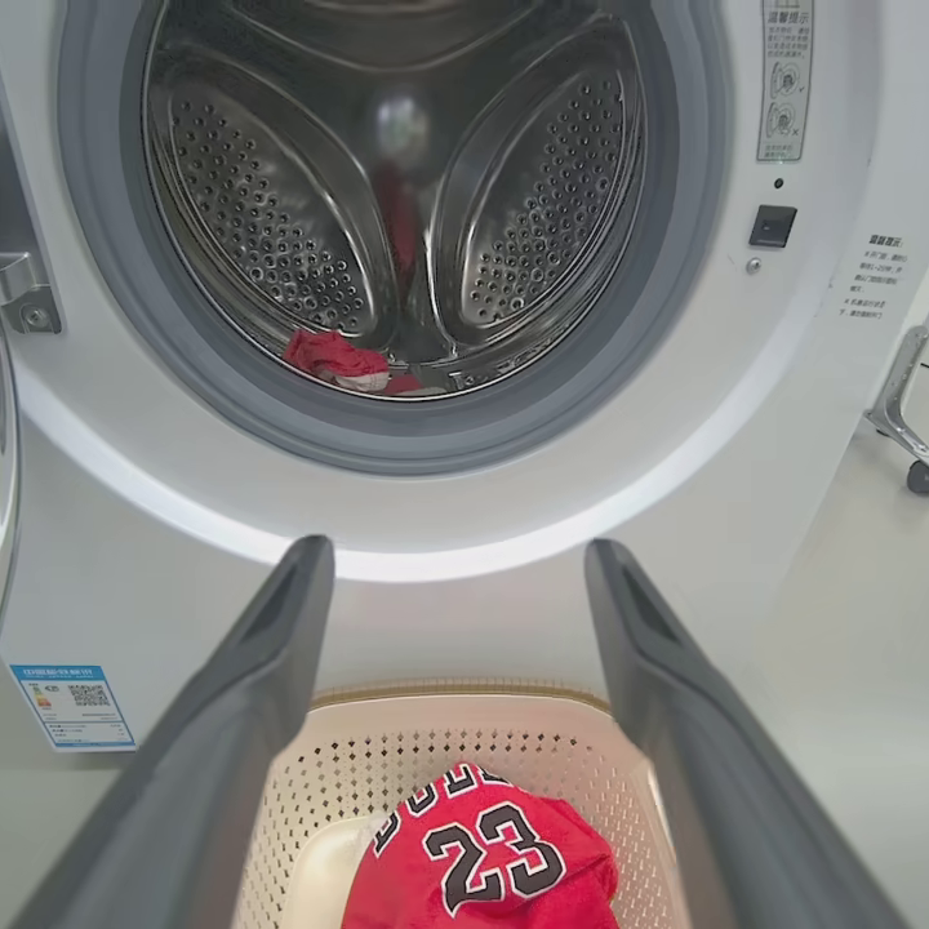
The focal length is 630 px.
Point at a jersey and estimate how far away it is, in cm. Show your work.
Position in the image: (489, 856)
Endpoints: (370, 845), (608, 845)
Apparent size = 608 - 370 = 238 px
True size ≈ 16.8 cm
Depth = focal length · true size / apparent size = 630 · 16.8 / 238 = 44.5 cm
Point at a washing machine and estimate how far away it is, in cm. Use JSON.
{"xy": [156, 285], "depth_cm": 32.6}
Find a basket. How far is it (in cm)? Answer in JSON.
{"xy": [381, 743], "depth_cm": 47.6}
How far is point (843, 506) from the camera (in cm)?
98.1
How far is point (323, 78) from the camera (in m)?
0.579
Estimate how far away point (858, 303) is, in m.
0.346
